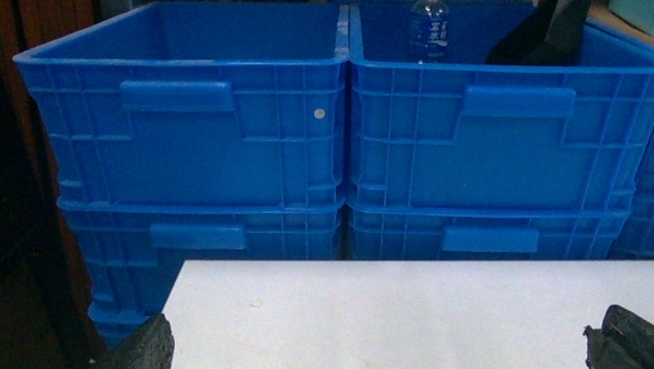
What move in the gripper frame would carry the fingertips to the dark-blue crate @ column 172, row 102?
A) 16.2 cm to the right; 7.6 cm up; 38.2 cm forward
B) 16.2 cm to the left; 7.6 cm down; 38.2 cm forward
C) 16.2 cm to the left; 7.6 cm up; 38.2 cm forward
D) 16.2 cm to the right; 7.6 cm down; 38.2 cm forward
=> B
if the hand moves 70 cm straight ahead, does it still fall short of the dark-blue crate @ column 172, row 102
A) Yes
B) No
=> B
